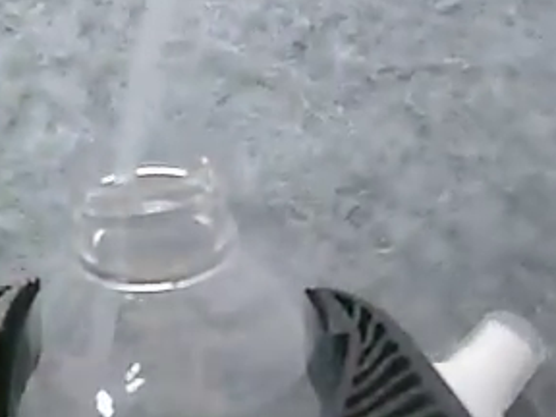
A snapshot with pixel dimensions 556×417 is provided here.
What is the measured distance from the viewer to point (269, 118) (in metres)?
0.24

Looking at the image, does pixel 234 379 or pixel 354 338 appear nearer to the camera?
pixel 354 338

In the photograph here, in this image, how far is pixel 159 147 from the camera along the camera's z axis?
23.6 cm

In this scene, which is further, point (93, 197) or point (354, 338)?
point (93, 197)

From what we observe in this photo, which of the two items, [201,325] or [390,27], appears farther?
[390,27]

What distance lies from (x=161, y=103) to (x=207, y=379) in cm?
8.5

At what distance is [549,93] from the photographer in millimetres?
259

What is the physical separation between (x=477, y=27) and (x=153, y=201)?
118 mm

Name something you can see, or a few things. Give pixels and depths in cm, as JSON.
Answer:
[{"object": "open bottle", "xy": [155, 412], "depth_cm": 18.7}]

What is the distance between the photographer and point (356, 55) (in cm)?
26.0

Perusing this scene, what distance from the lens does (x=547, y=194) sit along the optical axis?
0.24 meters

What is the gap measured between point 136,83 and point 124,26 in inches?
0.87

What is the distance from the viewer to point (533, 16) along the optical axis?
0.27m

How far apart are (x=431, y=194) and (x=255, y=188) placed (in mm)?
47

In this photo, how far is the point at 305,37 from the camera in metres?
0.26

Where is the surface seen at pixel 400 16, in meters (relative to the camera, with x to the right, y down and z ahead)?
(0.038, -0.060, 0.270)

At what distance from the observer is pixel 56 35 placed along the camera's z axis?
251 mm

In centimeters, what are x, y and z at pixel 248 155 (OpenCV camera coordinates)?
(-0.8, -1.5, 23.8)
